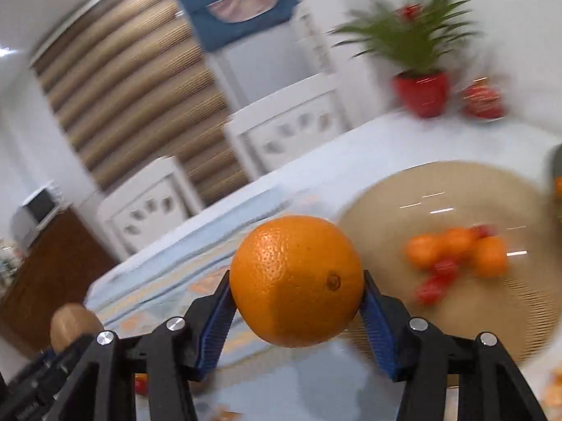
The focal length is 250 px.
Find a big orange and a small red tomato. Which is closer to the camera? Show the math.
Big orange: at (296, 275), depth: about 9.3 cm
Small red tomato: at (446, 268), depth: about 23.0 cm
Depths: 9.3 < 23.0
Answer: big orange
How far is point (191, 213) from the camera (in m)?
0.763
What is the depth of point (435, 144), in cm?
45.9
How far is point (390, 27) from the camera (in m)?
0.438
